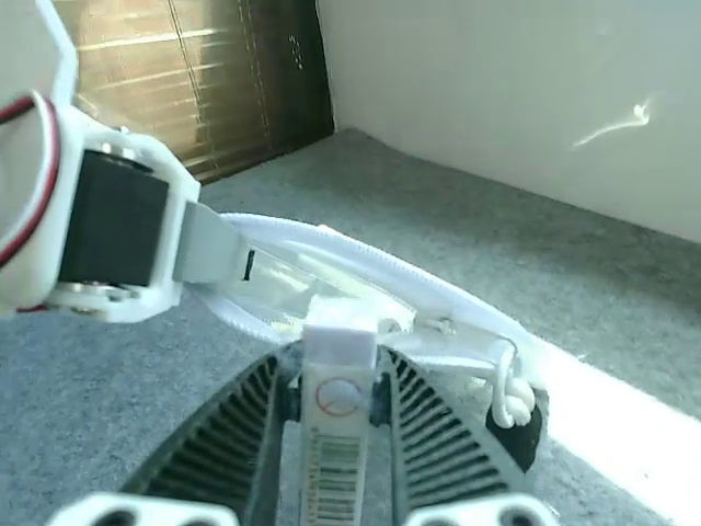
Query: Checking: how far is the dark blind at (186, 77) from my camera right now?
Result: Around 63.4 cm.
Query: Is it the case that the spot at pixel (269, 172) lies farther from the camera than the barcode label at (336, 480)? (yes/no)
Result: Yes.
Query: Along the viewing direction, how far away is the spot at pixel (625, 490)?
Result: Around 25.4 cm.
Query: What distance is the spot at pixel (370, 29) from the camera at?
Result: Around 61.3 cm.
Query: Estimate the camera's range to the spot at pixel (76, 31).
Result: Around 54.8 cm.
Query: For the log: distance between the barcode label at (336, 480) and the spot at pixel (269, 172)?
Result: Around 58.6 cm.
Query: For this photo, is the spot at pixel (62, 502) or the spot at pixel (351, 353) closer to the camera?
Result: The spot at pixel (351, 353).
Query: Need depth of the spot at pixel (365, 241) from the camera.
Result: Around 48.8 cm.
